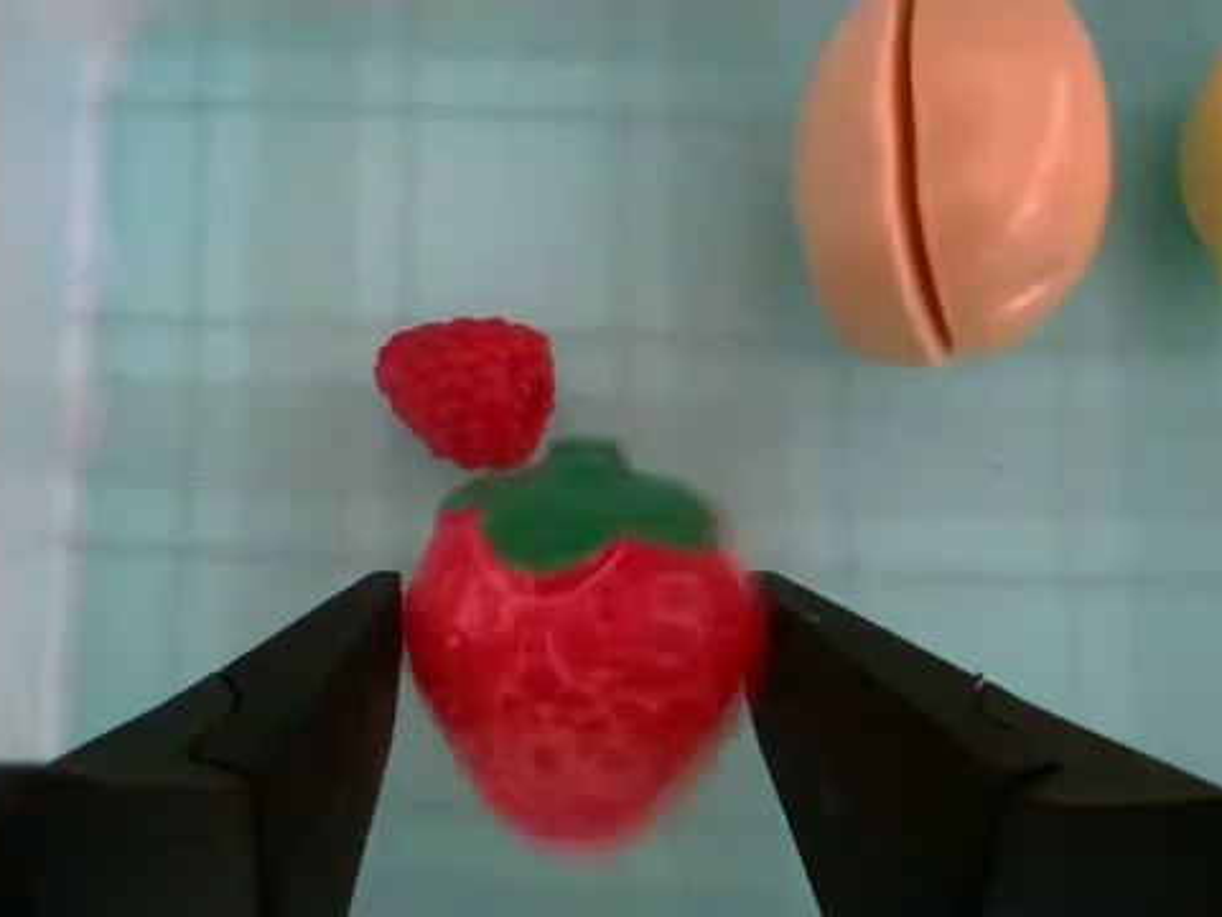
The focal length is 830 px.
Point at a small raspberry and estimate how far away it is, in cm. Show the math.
Location: (467, 390)
Opposite edges: (383, 393), (553, 393)
Size in pixels = 553 − 383 = 170 px
True size ≈ 2.6 cm
Depth = focal length × true size ÷ size in pixels = 830 × 2.6 ÷ 170 = 12.7 cm
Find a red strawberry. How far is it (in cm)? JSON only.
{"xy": [576, 668], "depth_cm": 8.5}
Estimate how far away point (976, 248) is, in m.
0.102
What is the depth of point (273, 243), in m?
0.141
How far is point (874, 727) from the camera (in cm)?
7.3
